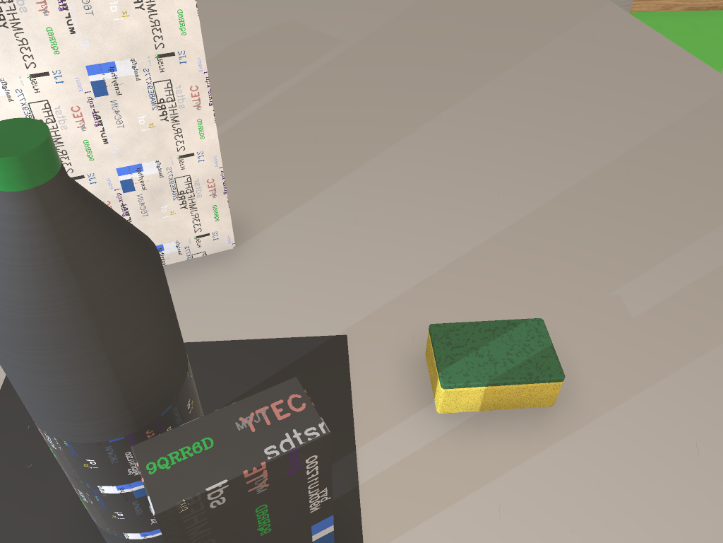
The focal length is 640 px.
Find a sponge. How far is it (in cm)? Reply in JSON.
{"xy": [493, 365], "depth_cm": 51.9}
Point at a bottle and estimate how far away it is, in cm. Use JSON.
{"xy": [87, 331], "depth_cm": 28.4}
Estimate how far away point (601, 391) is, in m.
0.553
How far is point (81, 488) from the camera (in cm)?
37.7
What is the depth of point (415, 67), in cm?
98.2
